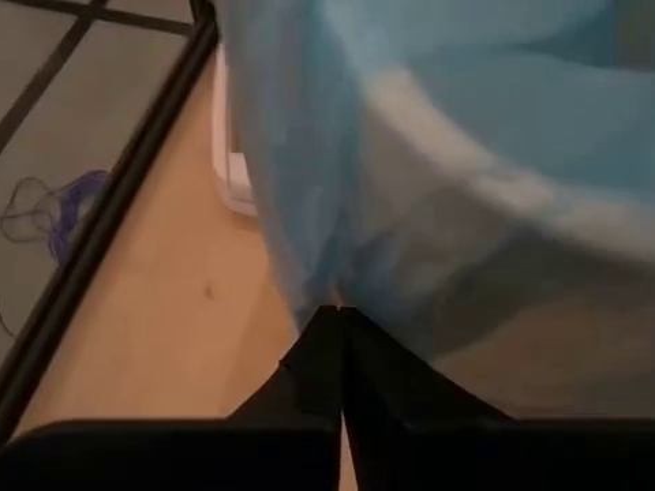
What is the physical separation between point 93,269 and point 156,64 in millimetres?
1456

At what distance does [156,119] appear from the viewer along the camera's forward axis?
1.264ft

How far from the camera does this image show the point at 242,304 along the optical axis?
12.70 inches

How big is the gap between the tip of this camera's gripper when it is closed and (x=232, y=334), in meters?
0.220

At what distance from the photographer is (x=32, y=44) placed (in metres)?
1.570

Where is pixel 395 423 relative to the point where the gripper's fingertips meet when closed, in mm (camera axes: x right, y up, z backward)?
(5, -5, 48)

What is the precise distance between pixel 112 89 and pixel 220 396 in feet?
4.953

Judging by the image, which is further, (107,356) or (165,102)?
(165,102)

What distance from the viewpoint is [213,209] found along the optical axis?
1.169ft

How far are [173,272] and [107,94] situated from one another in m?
1.416

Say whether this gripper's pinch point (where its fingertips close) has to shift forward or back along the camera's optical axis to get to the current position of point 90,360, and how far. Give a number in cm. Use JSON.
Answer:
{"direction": "forward", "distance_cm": 19.0}

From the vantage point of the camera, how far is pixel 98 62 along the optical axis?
1543mm

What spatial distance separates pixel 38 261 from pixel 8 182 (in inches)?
12.43

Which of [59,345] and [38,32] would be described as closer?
[59,345]

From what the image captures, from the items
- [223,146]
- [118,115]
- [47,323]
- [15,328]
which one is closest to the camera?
[47,323]

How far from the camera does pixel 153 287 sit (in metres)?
0.325

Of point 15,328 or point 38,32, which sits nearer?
point 15,328

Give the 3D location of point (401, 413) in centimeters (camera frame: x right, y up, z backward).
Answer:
(1.0, -2.3, -6.1)

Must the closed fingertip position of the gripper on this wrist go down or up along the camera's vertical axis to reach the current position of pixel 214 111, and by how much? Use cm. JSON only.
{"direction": "up", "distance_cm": 13.3}

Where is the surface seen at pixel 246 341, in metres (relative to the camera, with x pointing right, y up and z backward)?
(-0.058, -0.068, -0.311)

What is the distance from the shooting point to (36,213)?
125.4cm

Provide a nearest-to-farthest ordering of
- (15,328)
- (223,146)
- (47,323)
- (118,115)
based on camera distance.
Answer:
(47,323)
(223,146)
(15,328)
(118,115)

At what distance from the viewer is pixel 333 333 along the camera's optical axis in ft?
0.291

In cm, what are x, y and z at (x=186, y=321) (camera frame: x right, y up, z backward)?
(-10.3, -5.5, -31.5)

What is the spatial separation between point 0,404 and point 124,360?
0.259 feet

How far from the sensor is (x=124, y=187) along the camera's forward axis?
1.154ft

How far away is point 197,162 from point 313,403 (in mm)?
345
